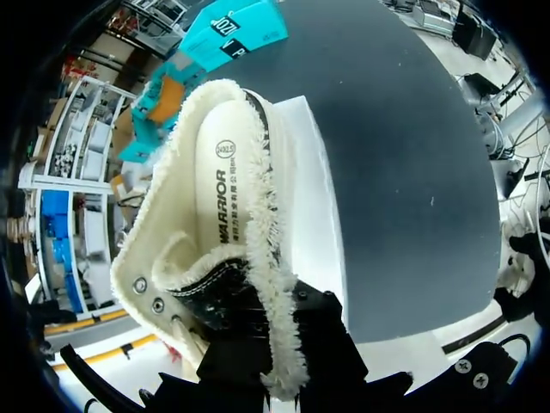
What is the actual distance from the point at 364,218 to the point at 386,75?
319 mm

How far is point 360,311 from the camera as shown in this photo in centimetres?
26.9

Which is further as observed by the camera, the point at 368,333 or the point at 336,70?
the point at 336,70

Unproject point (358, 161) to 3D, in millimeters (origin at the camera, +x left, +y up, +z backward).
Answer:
(-136, 86, -284)

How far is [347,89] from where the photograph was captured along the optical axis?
0.29m

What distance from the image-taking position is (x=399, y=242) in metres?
0.25

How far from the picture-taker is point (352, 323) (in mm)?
271

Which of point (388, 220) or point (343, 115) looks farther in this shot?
point (343, 115)

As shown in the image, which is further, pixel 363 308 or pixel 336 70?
pixel 336 70

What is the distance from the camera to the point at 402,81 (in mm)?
243

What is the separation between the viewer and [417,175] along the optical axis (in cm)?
24.5

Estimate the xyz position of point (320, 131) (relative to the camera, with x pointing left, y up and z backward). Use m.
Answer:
(-0.075, 0.149, -0.310)

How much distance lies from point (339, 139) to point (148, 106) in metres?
1.56

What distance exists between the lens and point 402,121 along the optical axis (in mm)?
252

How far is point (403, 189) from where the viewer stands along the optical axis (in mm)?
255

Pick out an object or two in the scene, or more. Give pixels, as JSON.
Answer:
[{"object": "shoe", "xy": [224, 198]}]

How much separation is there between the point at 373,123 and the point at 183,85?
6.088ft

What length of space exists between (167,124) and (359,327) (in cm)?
188.7
